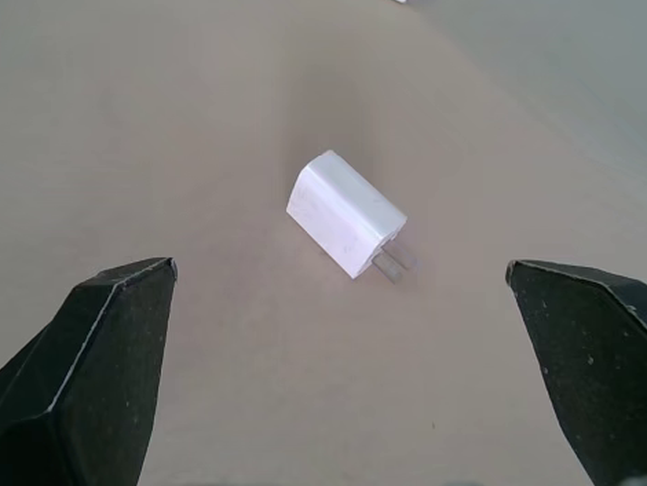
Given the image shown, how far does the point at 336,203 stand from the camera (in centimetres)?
23.3

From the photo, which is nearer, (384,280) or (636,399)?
(636,399)

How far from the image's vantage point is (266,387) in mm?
220

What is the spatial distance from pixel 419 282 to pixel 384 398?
5.8 cm

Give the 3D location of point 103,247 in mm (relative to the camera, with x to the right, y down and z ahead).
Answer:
(-92, 2, 224)

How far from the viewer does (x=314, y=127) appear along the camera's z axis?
288 millimetres

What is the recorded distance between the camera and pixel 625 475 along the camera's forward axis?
2.88 inches

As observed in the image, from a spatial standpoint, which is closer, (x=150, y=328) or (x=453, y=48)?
(x=150, y=328)

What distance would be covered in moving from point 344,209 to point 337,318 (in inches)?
1.93

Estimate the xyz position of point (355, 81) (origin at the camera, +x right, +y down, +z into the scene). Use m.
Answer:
(0.018, -0.093, 0.311)

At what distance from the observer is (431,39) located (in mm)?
342

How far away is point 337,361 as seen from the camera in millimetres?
234

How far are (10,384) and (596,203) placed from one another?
31.9 cm

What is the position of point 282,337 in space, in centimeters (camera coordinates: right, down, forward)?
(-1.7, 4.0, 23.2)

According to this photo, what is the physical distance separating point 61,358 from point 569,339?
0.072 meters

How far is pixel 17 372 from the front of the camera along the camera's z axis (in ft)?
0.201

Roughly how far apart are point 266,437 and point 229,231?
0.297ft

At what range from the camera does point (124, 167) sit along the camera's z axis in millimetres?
245

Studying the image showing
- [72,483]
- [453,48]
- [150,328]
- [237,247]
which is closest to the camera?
[72,483]

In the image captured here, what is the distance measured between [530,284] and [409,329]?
0.153m

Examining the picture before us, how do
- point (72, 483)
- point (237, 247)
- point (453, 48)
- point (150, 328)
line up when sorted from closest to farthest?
1. point (72, 483)
2. point (150, 328)
3. point (237, 247)
4. point (453, 48)

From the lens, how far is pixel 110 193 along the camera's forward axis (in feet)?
0.778

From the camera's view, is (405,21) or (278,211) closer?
(278,211)
